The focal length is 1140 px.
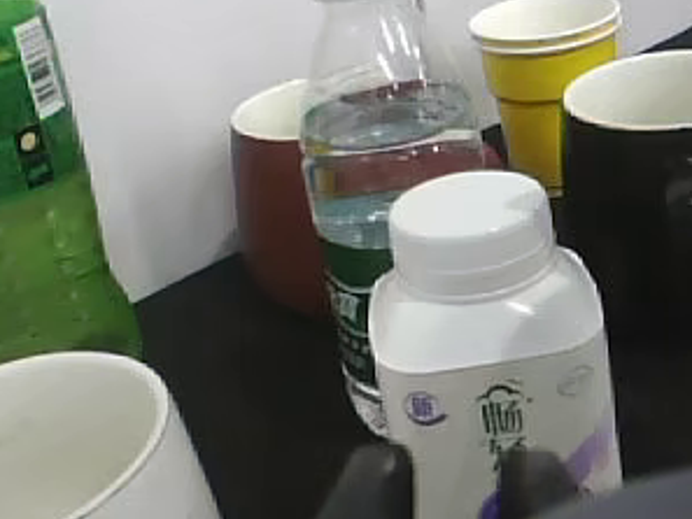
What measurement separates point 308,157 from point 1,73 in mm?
113

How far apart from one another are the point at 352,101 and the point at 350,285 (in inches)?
2.50

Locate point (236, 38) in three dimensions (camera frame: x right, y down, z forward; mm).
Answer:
(-53, -107, 555)

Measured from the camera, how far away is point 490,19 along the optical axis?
0.602 meters

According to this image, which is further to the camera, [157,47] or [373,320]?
[157,47]

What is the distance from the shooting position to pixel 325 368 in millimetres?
456

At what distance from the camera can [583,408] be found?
0.277 meters

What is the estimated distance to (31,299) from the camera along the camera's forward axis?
0.440m

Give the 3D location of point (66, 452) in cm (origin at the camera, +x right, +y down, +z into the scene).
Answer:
(-7.8, 5.4, 33.2)

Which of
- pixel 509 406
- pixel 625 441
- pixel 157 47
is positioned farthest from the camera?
pixel 157 47

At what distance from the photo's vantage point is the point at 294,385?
0.450 metres

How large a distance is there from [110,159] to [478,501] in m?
0.297

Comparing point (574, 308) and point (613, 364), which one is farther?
point (613, 364)

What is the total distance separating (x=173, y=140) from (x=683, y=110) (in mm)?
236

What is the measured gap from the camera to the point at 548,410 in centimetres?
27.5

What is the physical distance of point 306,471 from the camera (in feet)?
1.302

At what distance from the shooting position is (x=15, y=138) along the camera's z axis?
0.414 metres
